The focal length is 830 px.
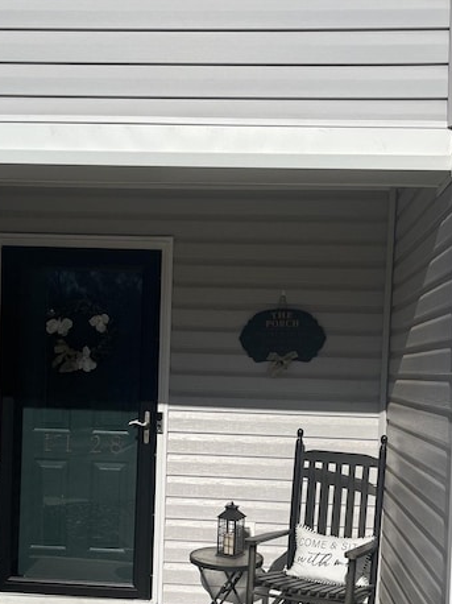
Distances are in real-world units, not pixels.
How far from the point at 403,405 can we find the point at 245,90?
5.24 feet

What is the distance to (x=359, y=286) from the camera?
14.4ft

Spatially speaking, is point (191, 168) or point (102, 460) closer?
point (191, 168)

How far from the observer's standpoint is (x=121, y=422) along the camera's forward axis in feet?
14.6

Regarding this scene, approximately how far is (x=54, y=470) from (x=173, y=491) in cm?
66

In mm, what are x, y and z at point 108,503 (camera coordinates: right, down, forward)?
(-636, 1088, 4417)

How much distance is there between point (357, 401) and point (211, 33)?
2.14 meters

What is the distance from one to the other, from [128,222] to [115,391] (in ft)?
2.97

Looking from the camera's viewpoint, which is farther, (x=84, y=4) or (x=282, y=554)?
(x=282, y=554)

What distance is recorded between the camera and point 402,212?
417cm

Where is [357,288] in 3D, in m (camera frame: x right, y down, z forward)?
(0.68, -0.07, 4.40)

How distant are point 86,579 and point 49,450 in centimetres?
73

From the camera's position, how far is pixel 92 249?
4.52m

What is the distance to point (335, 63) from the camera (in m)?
2.94

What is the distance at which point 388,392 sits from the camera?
4273mm

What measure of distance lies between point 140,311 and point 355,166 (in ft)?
6.26

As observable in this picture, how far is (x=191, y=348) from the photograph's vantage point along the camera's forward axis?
446 centimetres

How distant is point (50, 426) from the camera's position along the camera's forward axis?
176 inches

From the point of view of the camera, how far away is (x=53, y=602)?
428 cm

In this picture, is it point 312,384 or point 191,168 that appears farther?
point 312,384

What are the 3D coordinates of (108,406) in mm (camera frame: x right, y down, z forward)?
(-633, 565, 4447)
